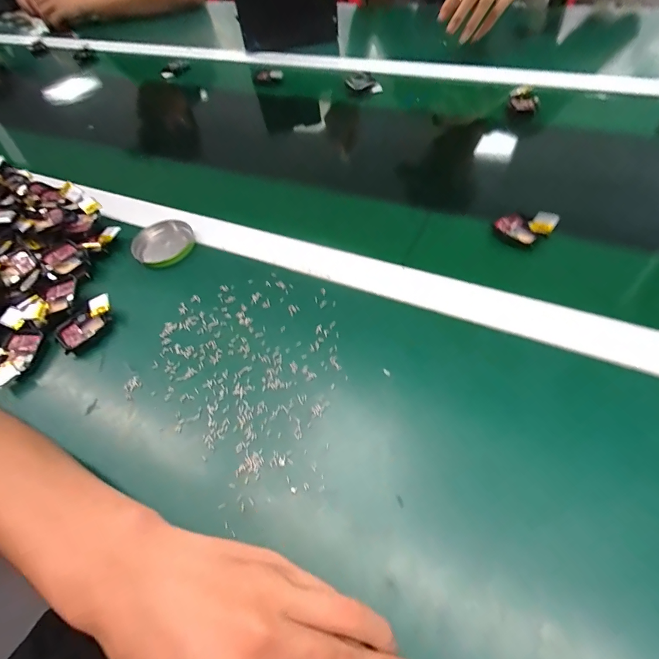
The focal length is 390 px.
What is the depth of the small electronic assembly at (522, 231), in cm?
38.4
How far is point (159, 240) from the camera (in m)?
0.410
